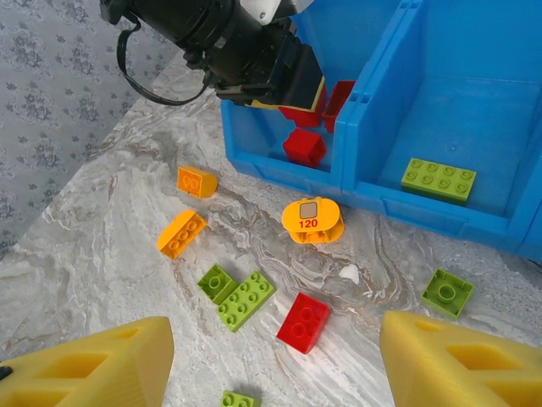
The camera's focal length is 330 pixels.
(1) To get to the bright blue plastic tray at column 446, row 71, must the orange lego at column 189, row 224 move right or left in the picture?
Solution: right
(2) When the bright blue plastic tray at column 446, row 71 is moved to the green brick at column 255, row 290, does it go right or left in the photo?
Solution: left
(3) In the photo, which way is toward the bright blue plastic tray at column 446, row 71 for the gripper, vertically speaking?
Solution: up
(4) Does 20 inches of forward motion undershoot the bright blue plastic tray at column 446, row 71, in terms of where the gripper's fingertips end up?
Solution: no
